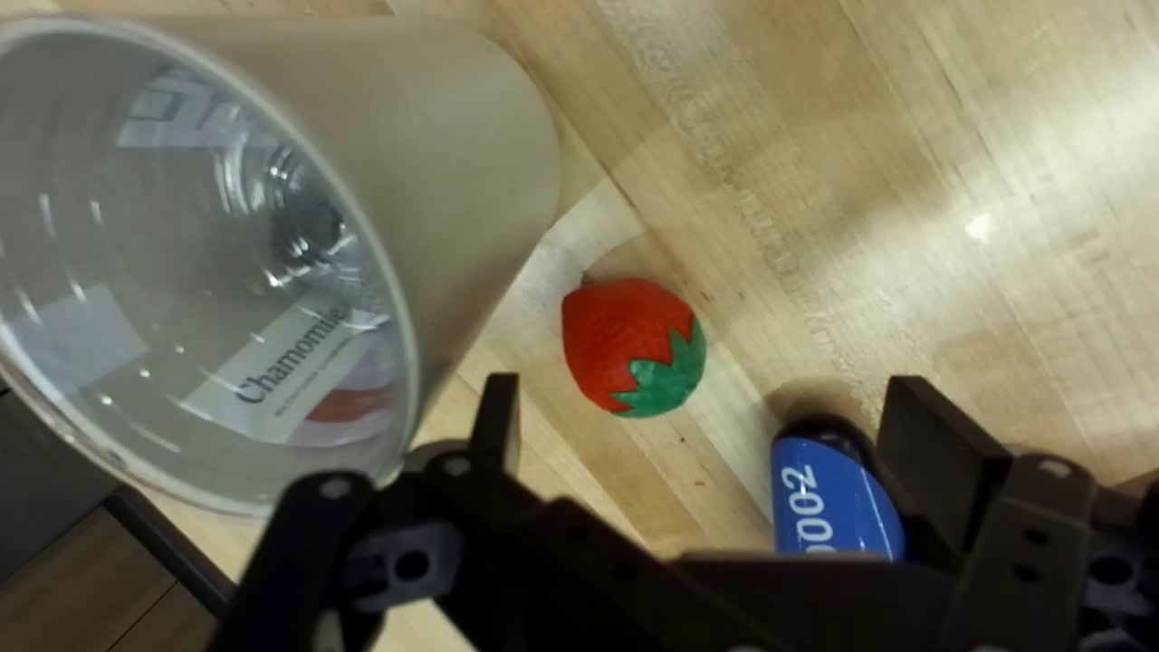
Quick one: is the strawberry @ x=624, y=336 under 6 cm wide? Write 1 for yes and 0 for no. 1
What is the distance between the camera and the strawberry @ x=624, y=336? About 198 mm from the camera.
